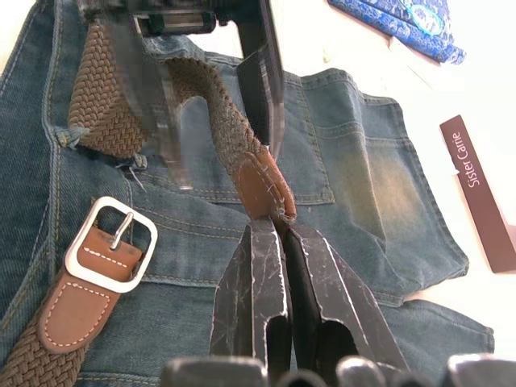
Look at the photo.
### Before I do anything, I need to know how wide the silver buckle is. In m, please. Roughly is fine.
0.04m

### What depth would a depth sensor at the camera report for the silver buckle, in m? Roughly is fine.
0.15m

